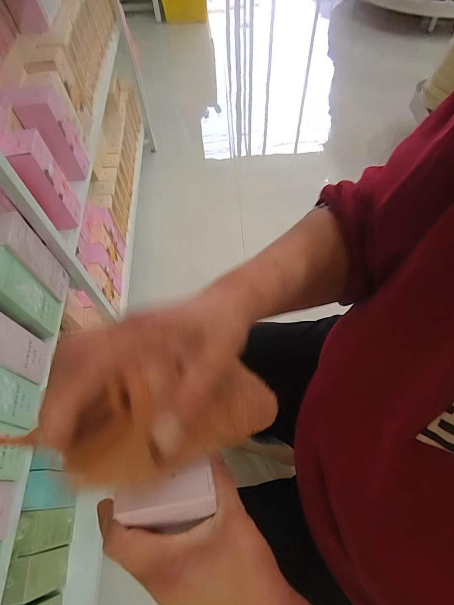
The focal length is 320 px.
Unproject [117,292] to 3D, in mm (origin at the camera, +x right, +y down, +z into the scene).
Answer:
(-289, -11, 872)

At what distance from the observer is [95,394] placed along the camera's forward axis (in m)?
0.150

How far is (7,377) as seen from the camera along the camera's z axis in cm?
40.7

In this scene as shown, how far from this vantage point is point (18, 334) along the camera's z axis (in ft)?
1.439

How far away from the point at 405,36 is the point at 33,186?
2306 mm

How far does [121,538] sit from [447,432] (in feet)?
0.698

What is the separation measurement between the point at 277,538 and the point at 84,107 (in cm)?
96.2

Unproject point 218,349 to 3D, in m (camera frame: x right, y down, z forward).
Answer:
(-0.004, 0.033, 0.196)

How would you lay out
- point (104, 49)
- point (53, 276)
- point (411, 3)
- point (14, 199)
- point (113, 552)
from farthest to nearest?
point (411, 3) → point (104, 49) → point (53, 276) → point (14, 199) → point (113, 552)

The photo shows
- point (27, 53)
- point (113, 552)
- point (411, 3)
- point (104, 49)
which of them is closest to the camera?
point (113, 552)

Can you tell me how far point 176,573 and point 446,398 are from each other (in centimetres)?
19.8

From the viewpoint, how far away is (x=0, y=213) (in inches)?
18.06

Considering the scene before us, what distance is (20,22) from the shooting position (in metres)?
0.755

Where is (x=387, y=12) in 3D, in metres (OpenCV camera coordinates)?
(0.887, -1.540, 1.865)

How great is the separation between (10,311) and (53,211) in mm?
236

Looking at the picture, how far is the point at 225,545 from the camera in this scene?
0.643 feet

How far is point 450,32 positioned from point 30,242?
8.607 feet

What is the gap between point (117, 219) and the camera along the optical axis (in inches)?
37.25

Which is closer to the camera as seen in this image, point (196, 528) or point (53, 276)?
point (196, 528)

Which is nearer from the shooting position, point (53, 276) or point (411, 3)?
point (53, 276)

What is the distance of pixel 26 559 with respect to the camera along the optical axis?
1.599ft

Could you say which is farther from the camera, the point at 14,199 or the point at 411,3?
the point at 411,3

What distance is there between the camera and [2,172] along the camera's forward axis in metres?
0.442
